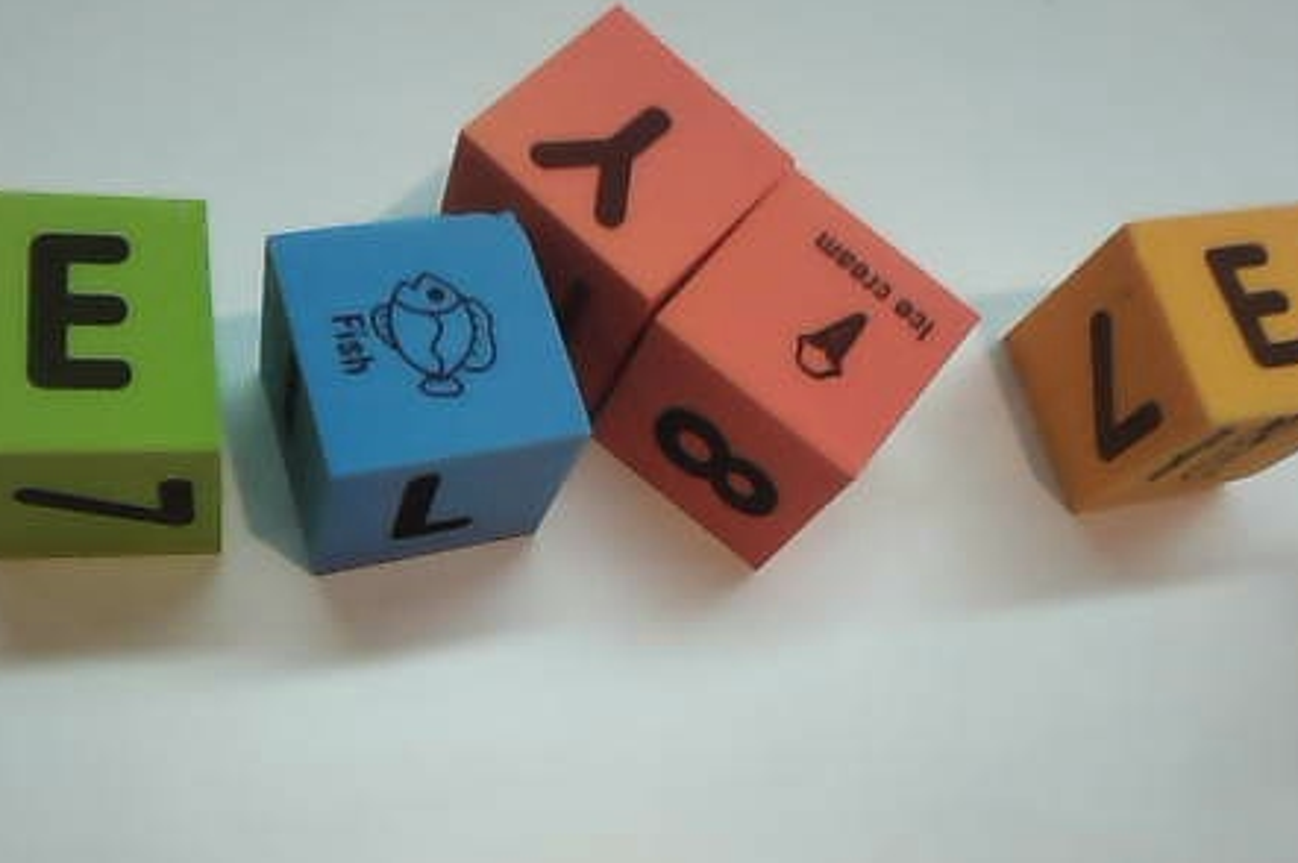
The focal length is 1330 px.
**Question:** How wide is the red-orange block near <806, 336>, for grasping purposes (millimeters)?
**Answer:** About 48 mm, judging by the image.

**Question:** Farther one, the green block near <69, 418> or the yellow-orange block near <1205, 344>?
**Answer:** The farther one is the yellow-orange block.

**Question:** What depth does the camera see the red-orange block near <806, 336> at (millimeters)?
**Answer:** 264 mm from the camera.

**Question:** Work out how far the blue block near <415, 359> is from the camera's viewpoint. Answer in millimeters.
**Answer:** About 245 mm.

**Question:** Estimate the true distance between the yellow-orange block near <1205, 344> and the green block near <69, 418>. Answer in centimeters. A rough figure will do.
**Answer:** About 23 cm.

